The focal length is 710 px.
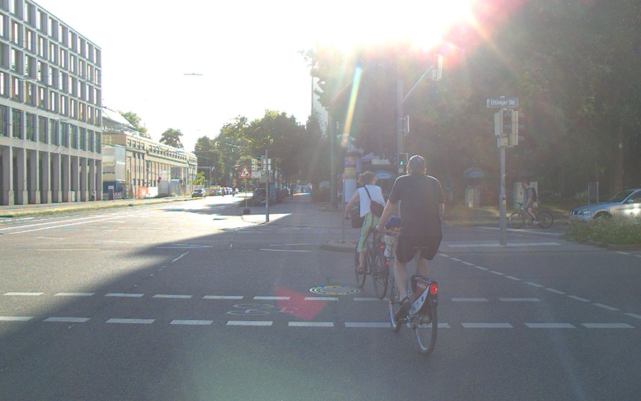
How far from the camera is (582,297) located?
32.7ft

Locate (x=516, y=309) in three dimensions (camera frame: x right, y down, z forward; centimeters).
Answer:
(250, 133, 906)

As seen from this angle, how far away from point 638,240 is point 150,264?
35.6 feet

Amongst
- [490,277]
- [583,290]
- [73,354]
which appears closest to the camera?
[73,354]

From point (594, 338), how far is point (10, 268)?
10.2 metres

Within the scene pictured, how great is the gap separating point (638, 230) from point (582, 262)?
356 cm

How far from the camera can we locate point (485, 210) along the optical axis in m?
38.7

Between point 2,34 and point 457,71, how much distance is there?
189 feet

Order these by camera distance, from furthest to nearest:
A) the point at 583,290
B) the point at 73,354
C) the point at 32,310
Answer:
the point at 583,290
the point at 32,310
the point at 73,354

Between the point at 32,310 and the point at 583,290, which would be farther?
the point at 583,290

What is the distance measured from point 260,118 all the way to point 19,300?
206ft

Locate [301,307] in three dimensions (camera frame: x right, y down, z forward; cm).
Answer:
(-24, 132, 919)

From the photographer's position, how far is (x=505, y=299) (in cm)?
989

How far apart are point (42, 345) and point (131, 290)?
3573 mm

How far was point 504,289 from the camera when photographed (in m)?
10.8

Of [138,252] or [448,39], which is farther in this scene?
[448,39]

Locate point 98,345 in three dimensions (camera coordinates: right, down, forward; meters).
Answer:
(-2.16, 1.34, 6.96)

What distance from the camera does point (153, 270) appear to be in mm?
12835

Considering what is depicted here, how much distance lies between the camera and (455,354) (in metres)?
6.56

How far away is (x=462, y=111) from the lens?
34401 millimetres

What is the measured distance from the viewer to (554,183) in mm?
62679

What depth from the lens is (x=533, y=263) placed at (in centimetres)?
1375

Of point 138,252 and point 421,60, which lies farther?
point 421,60
